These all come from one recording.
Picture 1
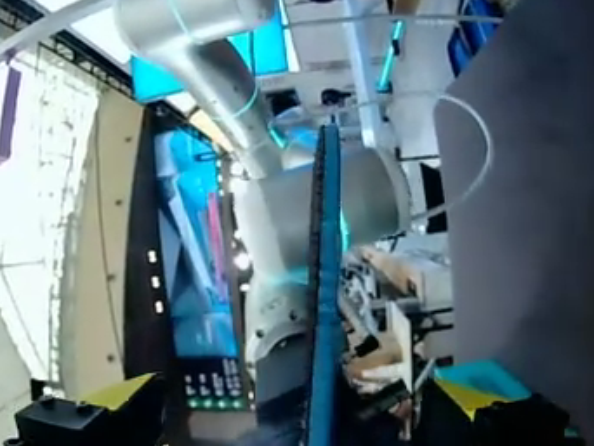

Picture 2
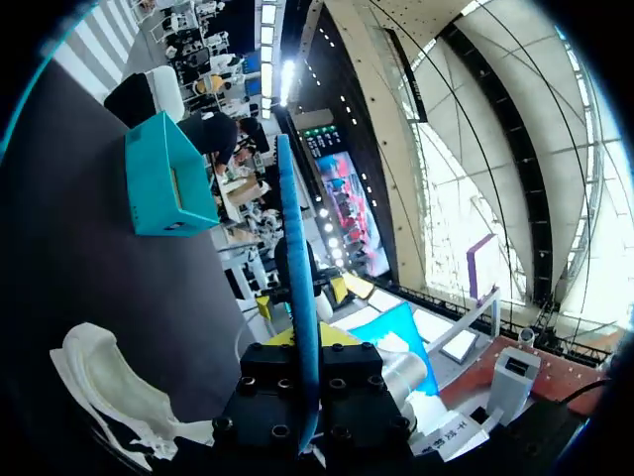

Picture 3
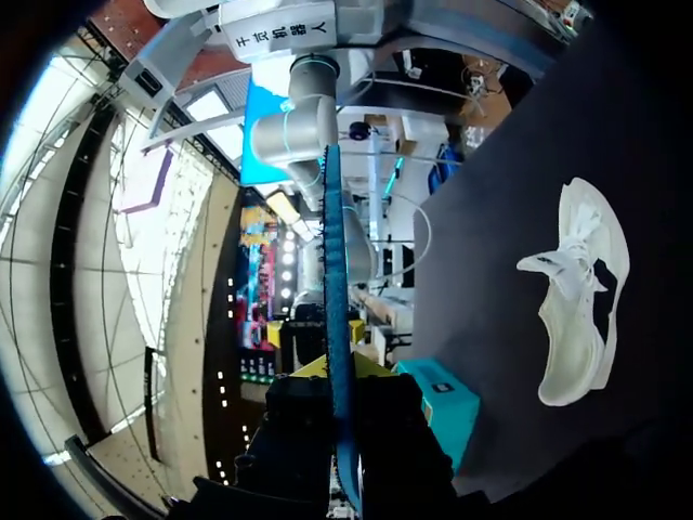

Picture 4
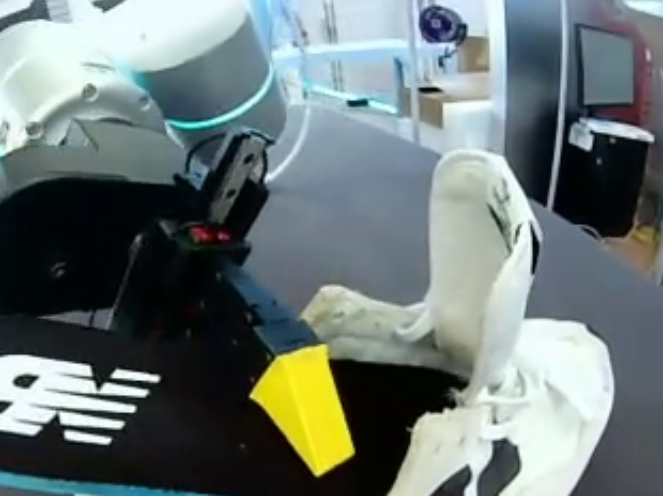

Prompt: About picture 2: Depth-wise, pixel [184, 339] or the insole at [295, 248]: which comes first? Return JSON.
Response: {"result": "insole at [295, 248]"}

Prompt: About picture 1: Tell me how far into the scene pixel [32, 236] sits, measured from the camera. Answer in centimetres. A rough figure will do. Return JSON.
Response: {"result_cm": 420}

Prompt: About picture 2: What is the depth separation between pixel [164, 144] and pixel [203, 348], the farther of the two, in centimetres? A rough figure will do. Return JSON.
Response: {"result_cm": 13}

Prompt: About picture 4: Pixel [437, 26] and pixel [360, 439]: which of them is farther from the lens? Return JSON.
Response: {"result": "pixel [437, 26]"}

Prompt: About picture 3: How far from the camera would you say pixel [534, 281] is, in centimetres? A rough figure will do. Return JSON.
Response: {"result_cm": 32}

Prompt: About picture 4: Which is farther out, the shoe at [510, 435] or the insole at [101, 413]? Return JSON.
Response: {"result": "shoe"}

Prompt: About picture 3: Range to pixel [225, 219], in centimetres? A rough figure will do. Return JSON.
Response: {"result_cm": 575}

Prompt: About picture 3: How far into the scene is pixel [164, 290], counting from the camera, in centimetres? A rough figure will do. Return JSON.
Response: {"result_cm": 399}

